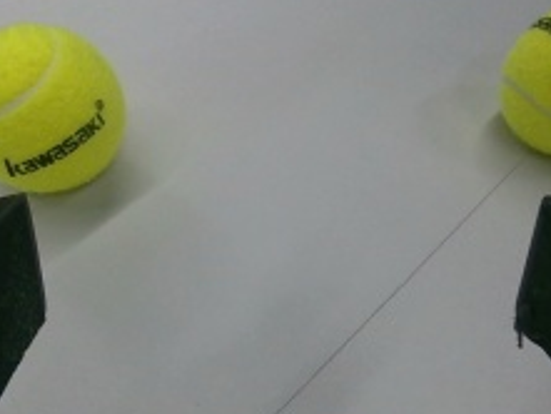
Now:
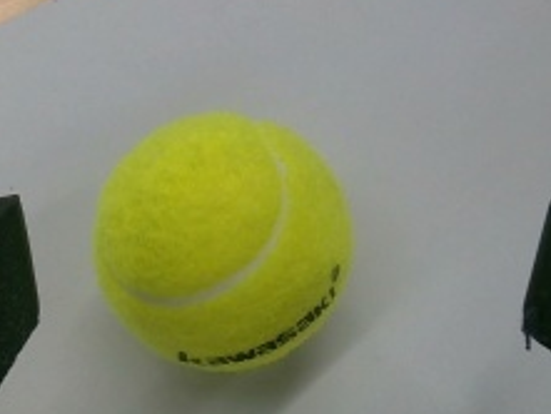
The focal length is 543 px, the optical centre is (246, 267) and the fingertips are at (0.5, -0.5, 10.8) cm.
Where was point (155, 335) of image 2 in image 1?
out of view
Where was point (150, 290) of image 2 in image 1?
out of view
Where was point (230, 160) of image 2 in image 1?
[23, 35]
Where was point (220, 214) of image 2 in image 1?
[14, 60]
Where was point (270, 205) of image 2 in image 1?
[46, 56]
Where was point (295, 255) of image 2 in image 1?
[63, 83]
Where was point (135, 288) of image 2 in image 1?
out of view
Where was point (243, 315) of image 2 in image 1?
[33, 120]
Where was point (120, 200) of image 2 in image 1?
out of view
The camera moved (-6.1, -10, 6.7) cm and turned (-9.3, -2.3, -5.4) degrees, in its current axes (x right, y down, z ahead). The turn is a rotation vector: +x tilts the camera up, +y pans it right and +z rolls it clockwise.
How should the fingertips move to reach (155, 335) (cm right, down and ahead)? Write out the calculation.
In image 1: out of view, so can't triangulate
Estimated depth ≈ 12.5 cm
Right of the camera = (x - centre x) × depth / focal length = (155 - 246) × 12.5 / 543 = -2.1 cm
Down from the camera = (y - centre y) × depth / focal length = (335 - 267) × 12.5 / 543 = 1.6 cm
From the fingertips = (right, down, depth) - fingertips = (-2.1, 1.6, 12.5) - (0.5, -0.5, 10.8) = (-2.6, 2.1, 1.7) cm
Between the fingers? no
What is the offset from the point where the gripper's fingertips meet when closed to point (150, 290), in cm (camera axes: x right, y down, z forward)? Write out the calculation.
In image 1: out of view, so can't triangulate
Estimated depth ≈ 11.7 cm
Right of the camera = (x - centre x) × depth / focal length = (150 - 246) × 11.7 / 543 = -2.1 cm
Down from the camera = (y - centre y) × depth / focal length = (290 - 267) × 11.7 / 543 = 0.5 cm
From the fingertips = (right, down, depth) - fingertips = (-2.1, 0.5, 11.7) - (0.5, -0.5, 10.8) = (-2.6, 1.0, 0.9) cm
Between the fingers? maybe
